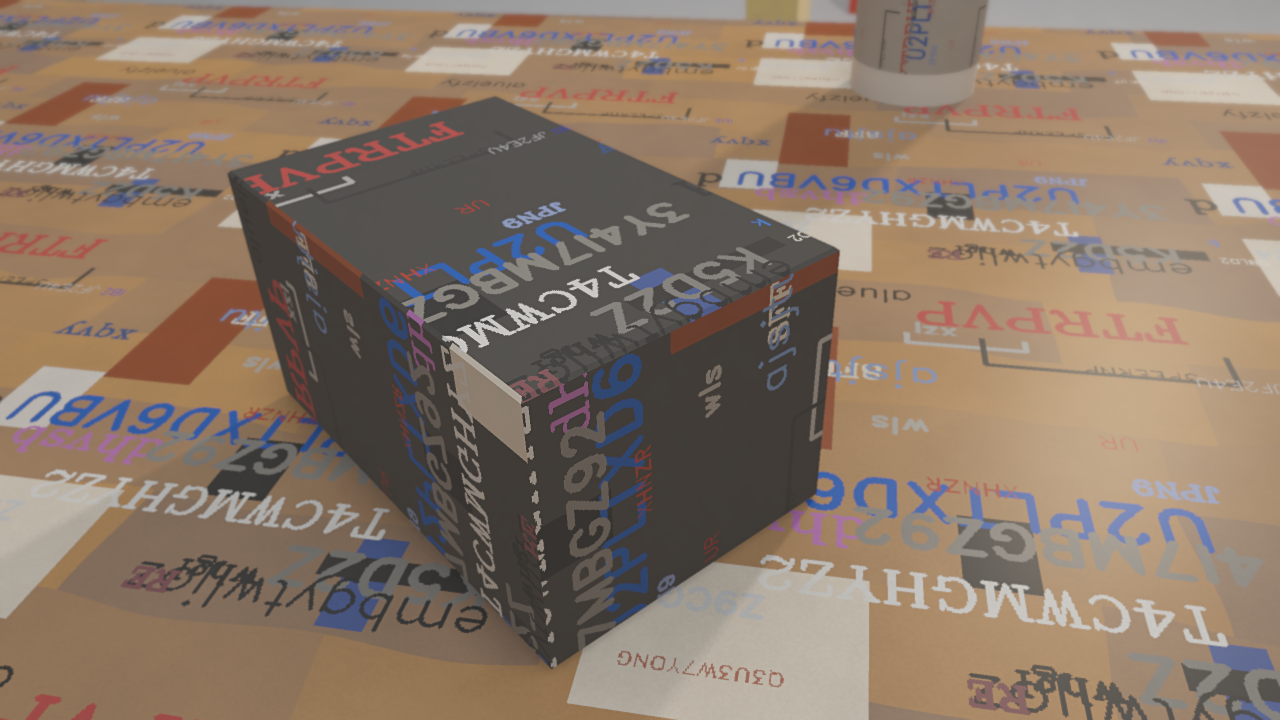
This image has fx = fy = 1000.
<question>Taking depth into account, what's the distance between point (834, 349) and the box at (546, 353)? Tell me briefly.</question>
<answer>Approximately 14.4 cm.</answer>
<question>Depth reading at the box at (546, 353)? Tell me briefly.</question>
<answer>Depth: 17.6 cm.</answer>
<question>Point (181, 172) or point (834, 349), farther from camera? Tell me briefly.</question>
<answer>Point (181, 172) sits farther back.</answer>
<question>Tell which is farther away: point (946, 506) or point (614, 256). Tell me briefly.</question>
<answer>Point (946, 506), I'd say.</answer>
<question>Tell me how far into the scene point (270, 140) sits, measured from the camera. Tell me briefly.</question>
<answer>Close to 45.2 cm.</answer>
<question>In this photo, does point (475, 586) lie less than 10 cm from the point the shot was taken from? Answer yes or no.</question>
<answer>no</answer>
